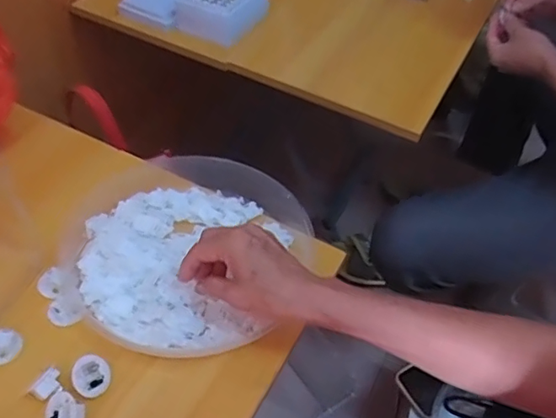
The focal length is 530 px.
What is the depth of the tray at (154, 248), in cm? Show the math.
Endpoints: (67, 259), (269, 329)
Real size ~ 21.2 cm
Size in pixels = sqrt((269 - 67)**2 + (329 - 259)**2) = 214 px
Depth = focal length * real size / size in pixels = 530 * 21.2 / 214 = 52.5 cm
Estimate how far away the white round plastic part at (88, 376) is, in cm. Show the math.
Endpoints: (90, 354), (90, 398)
Real size ~ 3.6 cm
Size in pixels = 398 - 354 = 44 px
Depth = focal length * real size / size in pixels = 530 * 3.6 / 44 = 43.4 cm
